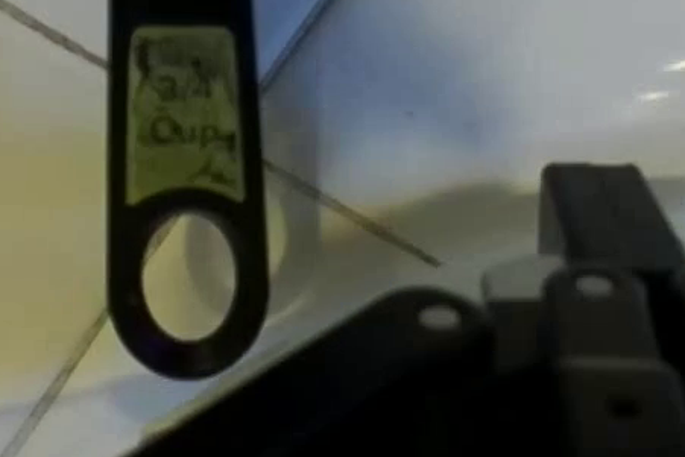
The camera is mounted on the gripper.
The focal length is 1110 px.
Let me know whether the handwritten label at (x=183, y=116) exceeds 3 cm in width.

no

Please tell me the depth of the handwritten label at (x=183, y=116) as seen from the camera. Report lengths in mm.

It's roughly 152 mm from the lens.

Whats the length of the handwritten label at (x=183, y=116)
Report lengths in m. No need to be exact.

0.02 m, roughly.

